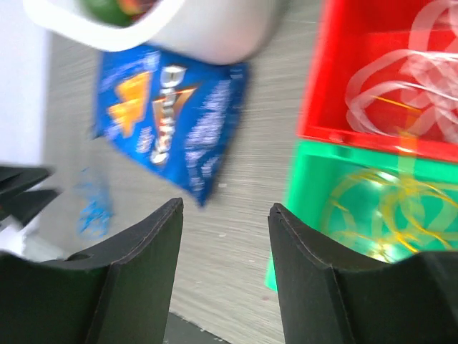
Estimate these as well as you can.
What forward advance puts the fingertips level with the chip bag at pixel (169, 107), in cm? 21.8 cm.
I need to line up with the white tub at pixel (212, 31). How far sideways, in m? Left 0.014 m.
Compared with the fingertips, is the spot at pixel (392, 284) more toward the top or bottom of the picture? Bottom.
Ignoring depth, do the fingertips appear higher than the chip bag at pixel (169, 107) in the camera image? No.
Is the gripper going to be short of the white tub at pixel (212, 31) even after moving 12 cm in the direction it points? Yes.
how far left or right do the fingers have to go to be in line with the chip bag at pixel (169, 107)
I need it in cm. Left 7.8 cm.
